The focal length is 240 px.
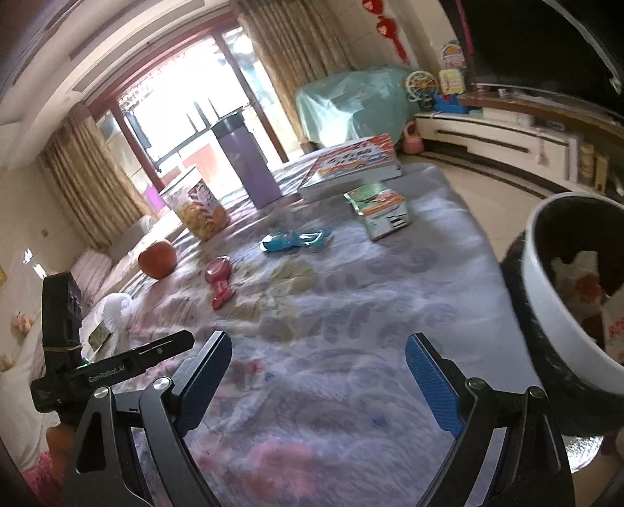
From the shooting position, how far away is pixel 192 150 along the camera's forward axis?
241.1cm

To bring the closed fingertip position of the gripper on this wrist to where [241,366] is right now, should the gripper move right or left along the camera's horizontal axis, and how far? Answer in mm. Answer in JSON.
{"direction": "left", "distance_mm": 58}

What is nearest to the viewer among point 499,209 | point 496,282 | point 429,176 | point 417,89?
point 496,282

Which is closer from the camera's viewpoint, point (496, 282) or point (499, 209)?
point (496, 282)

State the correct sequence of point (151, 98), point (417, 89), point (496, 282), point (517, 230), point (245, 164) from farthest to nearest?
point (151, 98), point (417, 89), point (517, 230), point (245, 164), point (496, 282)

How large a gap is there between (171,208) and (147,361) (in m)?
0.336

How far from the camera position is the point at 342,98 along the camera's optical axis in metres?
1.333

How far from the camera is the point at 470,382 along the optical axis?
0.217 feet

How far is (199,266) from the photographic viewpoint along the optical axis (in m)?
0.341

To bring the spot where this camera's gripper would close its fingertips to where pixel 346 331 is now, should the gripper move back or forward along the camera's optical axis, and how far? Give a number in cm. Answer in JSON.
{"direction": "forward", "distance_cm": 2.4}

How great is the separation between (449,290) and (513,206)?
968mm

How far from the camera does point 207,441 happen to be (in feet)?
0.411

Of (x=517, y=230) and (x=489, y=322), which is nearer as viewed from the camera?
(x=489, y=322)

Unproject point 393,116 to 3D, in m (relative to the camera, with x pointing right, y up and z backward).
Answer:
(0.475, 0.940, -1.235)

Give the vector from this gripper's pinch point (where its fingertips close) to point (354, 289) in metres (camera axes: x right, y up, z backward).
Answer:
(0.026, 0.020, -0.048)

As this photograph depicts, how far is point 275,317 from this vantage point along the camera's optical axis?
18.9cm

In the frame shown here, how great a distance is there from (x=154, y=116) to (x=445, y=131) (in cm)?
295.7

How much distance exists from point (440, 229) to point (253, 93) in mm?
2159

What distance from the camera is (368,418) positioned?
10.7 cm

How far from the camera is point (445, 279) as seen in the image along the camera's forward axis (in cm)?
14.5

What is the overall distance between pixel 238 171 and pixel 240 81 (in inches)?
75.56

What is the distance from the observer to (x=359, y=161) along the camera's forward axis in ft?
1.037

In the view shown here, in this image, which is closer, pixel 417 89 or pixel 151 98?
pixel 417 89

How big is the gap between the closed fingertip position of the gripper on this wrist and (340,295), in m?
0.055

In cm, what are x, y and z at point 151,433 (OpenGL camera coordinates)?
(-4.6, -4.6, -4.2)

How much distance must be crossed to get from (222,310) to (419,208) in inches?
8.56

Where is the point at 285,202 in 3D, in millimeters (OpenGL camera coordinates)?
(-49, 101, -363)
